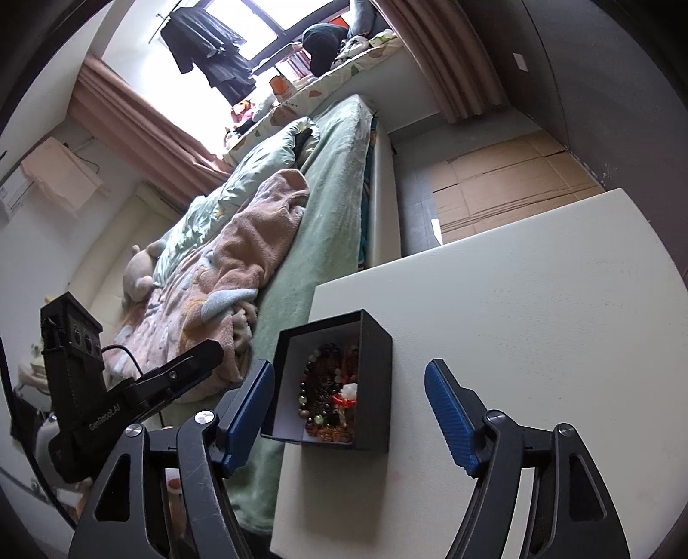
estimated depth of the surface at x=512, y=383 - 17.0 cm.
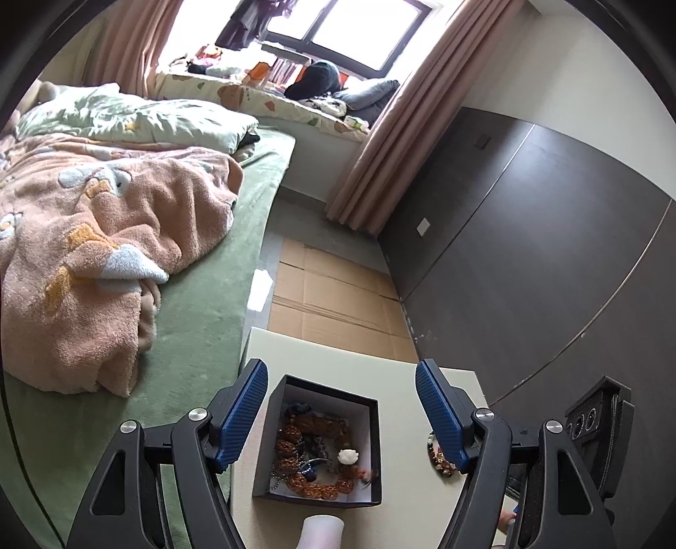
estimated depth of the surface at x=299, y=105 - 125.8 cm.
